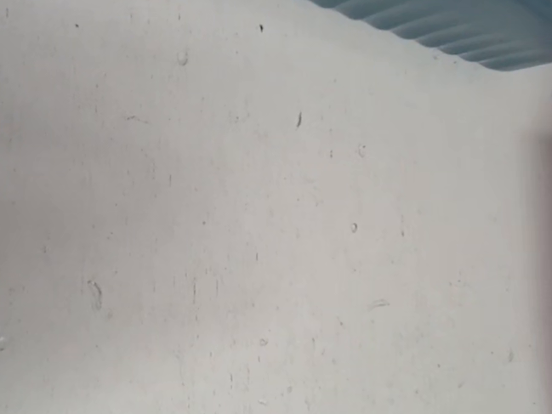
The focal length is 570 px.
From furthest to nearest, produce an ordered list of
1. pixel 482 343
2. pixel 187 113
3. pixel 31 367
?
pixel 482 343, pixel 187 113, pixel 31 367

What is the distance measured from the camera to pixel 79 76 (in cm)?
16.1

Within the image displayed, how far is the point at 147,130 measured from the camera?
0.580ft

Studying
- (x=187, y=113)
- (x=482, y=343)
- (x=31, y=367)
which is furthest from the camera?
(x=482, y=343)

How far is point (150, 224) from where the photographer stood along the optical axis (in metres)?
0.176

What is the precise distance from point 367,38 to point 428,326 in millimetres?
120

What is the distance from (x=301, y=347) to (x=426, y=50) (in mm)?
146

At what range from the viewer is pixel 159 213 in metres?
0.178

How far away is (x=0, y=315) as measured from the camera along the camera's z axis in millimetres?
141

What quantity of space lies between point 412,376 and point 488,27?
136 millimetres

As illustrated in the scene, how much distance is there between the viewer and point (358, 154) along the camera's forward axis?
0.813 feet

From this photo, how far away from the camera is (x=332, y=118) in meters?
0.238

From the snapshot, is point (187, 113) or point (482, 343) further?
point (482, 343)

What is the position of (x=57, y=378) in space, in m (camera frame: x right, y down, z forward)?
(-0.061, 0.045, 0.152)

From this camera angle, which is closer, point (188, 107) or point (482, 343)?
point (188, 107)

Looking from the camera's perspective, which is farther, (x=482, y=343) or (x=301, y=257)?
(x=482, y=343)

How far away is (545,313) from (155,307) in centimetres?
24.5

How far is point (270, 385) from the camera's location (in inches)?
8.15

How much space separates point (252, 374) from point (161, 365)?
0.038 m

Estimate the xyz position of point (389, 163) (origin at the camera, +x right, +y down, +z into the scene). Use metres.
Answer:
(0.045, -0.018, 0.262)

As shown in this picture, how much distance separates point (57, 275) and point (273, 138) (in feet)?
0.314

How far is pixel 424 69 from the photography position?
0.930 ft

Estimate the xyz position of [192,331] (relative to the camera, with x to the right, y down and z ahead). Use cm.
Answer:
(-2.8, 3.8, 18.5)
